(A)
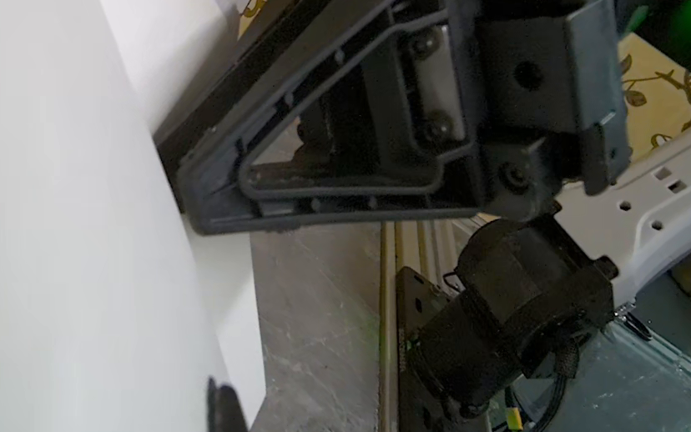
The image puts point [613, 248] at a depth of 41 centimeters.
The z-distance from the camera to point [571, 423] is 60 centimeters.
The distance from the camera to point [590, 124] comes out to 14 centimeters.
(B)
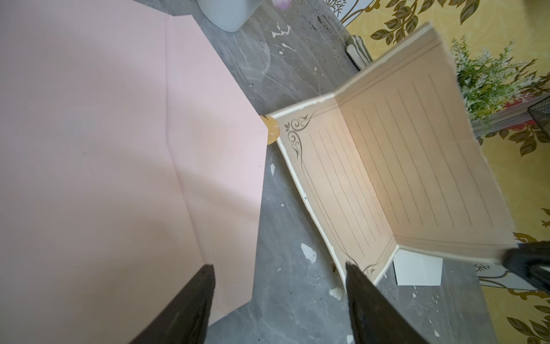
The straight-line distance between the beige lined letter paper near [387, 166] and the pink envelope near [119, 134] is 26 centimeters.
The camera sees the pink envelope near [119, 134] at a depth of 12 centimeters.
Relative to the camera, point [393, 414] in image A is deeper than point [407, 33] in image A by 32 centimeters.
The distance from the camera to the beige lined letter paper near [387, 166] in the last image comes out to 24 centimeters.
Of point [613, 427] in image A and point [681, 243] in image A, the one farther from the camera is point [613, 427] in image A.
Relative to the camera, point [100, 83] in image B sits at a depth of 12 centimeters.
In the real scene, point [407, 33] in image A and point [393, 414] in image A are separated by 36 centimeters, point to point.
